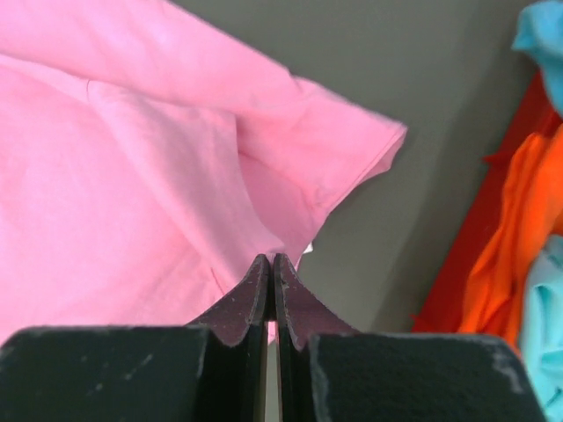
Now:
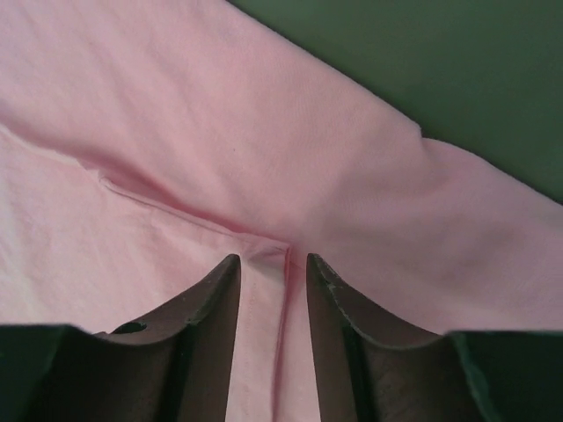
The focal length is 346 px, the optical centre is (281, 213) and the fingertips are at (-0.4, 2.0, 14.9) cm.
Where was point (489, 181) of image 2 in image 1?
[326, 96]
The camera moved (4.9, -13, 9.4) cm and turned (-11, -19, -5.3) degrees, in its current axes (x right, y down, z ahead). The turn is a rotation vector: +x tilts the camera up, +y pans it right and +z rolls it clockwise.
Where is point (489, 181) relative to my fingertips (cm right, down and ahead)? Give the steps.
Match in image 1: (326, 96)
Lens distortion: small
Corrected for the turn = (326, 96) rotated by (11, 19, 5.3) degrees = (481, 7)
Disparity in y = 7 − 181 = -174 px
Pixels from centre = 7 − 213 = -206 px
Depth = (focal length × move down − pixels from centre × move ahead) ÷ disparity = (346 × (-13) − (-206) × 9.4) ÷ (-174) = (-4498 − (-1936.4)) ÷ (-174) = -2561.6 ÷ (-174) = 14.7 cm
Right of the camera ≈ 9.0 cm
Down from the camera ≈ -1.4 cm
From the fingertips = (right, down, depth) − fingertips = (9.0, -1.4, 14.7) − (-0.4, 2.0, 14.9) = (9.4, -3.4, -0.2) cm
If I closed now, would that point be between the fingertips? no
